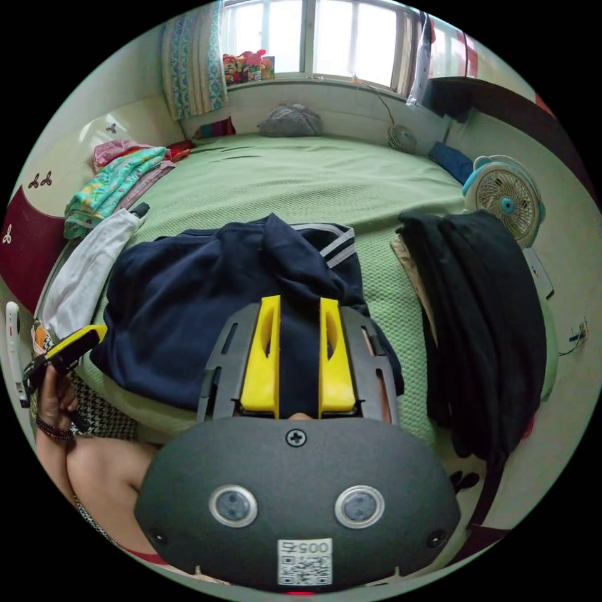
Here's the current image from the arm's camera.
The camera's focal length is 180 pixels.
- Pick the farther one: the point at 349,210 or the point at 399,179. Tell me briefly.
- The point at 399,179, I'd say.
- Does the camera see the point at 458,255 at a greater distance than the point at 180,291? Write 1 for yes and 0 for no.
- 0
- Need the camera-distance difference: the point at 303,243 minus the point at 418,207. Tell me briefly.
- Close to -0.108 m.
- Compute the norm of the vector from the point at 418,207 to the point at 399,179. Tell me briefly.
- Around 0.266 m.
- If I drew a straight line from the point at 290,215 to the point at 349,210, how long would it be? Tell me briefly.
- Just about 0.128 m.
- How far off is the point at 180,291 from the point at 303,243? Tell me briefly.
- Roughly 0.189 m in a straight line.
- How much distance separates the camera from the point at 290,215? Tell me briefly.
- Depth: 0.327 m.
